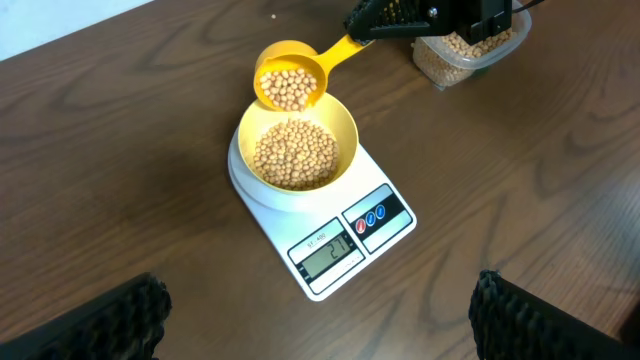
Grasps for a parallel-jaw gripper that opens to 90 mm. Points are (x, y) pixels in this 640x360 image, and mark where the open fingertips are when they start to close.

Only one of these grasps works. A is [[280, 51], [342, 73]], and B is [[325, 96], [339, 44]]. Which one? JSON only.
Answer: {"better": "B", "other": "too_narrow"}

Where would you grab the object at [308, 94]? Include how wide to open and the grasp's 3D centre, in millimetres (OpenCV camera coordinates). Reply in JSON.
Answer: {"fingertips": [[283, 32], [328, 102]], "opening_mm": 83, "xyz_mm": [-16, -99, 283]}

